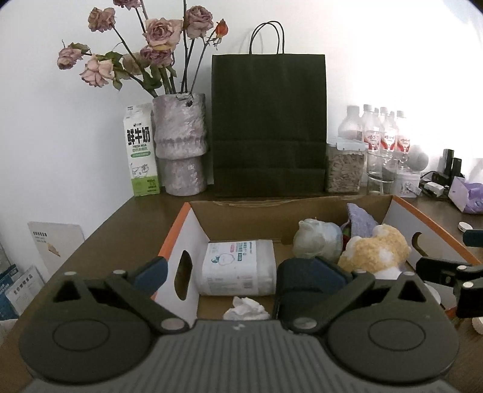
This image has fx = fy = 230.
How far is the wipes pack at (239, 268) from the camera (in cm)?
23.6
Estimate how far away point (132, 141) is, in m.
0.50
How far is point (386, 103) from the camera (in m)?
0.52
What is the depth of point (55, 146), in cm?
60.3
